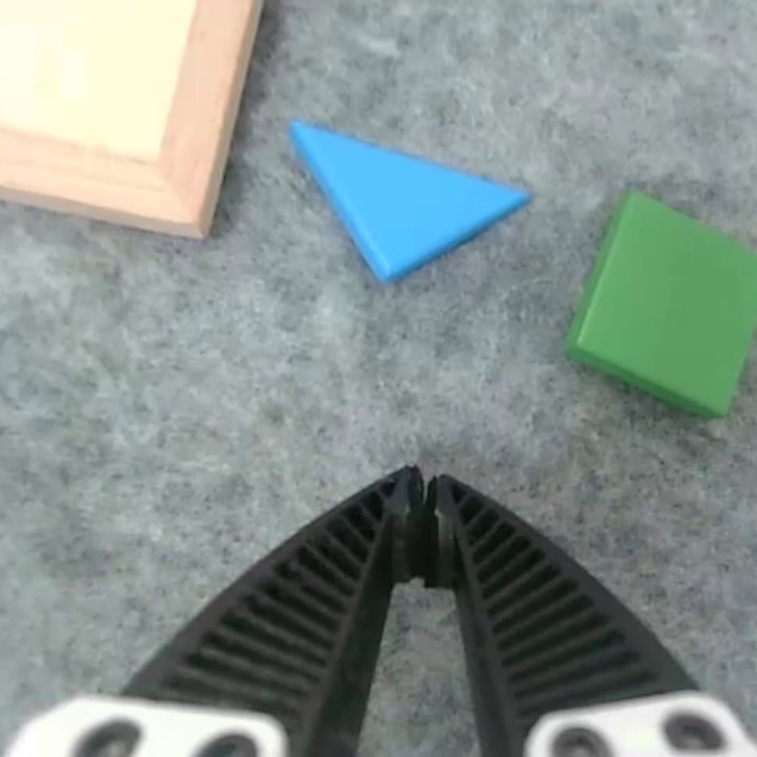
* **the green square est. width:** 36 mm
* **dist the wooden tray located at (212, 134) to the light blue triangle located at (402, 205):** 36 mm
